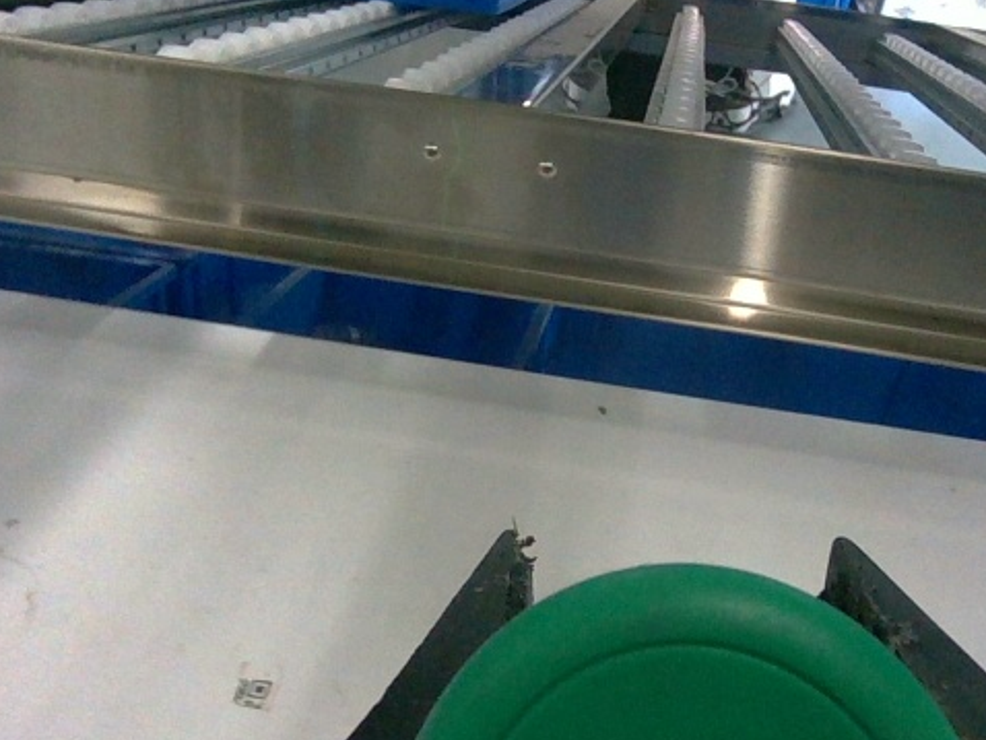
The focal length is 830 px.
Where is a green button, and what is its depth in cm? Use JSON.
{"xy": [679, 708], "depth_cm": 6.2}
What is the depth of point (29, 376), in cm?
46.3
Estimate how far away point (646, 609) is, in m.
0.067
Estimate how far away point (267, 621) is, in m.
0.358
